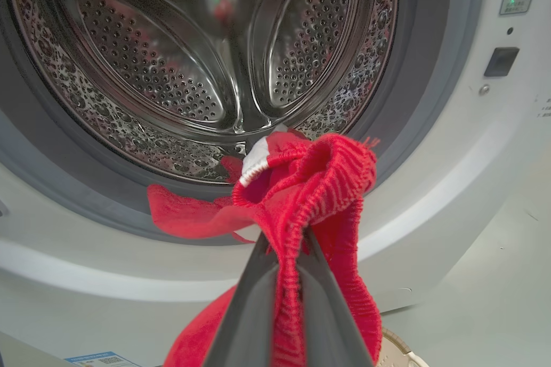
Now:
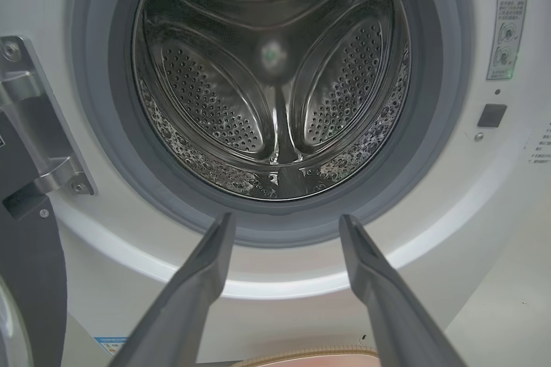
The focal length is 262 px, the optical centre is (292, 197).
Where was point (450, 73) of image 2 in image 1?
[456, 7]
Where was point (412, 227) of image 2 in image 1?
[404, 200]
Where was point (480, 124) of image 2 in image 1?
[487, 74]
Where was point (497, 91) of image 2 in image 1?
[509, 30]
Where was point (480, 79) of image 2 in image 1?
[492, 15]
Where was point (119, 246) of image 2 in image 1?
[58, 268]
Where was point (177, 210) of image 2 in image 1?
[122, 216]
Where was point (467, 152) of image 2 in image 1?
[469, 109]
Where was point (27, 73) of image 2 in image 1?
out of view
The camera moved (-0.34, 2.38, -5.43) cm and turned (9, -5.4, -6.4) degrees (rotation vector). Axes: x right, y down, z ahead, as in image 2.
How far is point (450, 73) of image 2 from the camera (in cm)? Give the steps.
Match in image 1: (456, 7)
Lens distortion: too large to triangulate
Estimated depth ≈ 21.9 cm
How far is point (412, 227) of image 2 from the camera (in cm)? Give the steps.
Match in image 1: (404, 200)
Lens distortion: small
Corrected for the turn = (404, 200) rotated by (-9, 5.4, 6.4) degrees = (433, 258)
Disparity in y = 258 - 227 = 31 px
Pixels from centre = 258 - 197 = 61 px
Depth = (focal length × move down - pixels from centre × move ahead) / disparity = (262 × 2.38 - 61 × (-5.43)) / 31 = (623.56 - (-331.23)) / 31 = 954.79 / 31 = 30.8 cm
